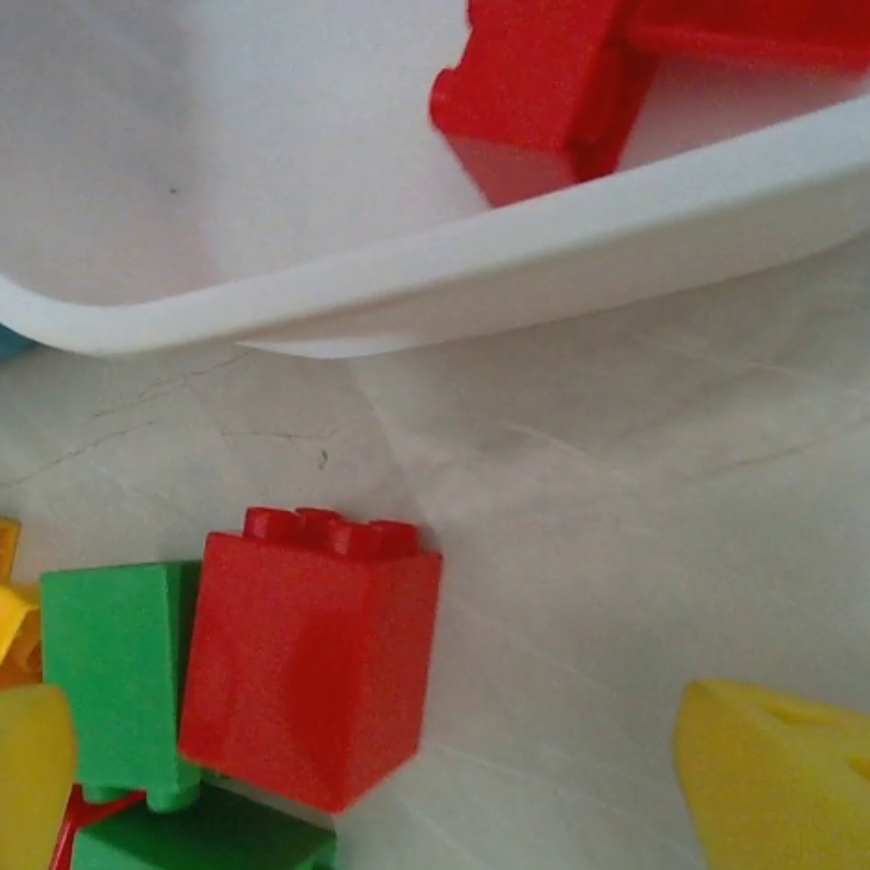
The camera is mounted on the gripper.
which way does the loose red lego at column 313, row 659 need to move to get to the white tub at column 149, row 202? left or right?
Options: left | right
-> left
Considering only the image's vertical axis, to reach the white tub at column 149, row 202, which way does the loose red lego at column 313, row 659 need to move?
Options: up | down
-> up
